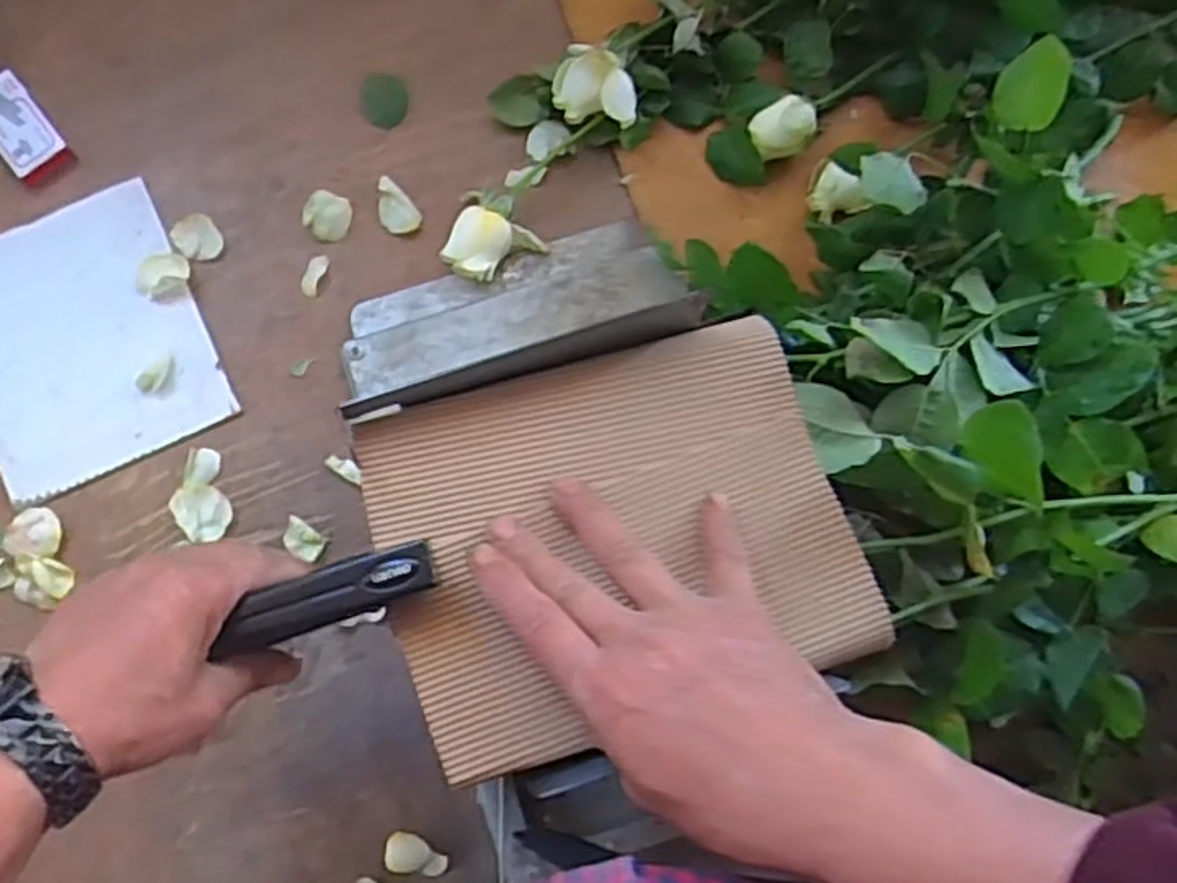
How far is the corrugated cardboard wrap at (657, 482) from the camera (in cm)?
42.5
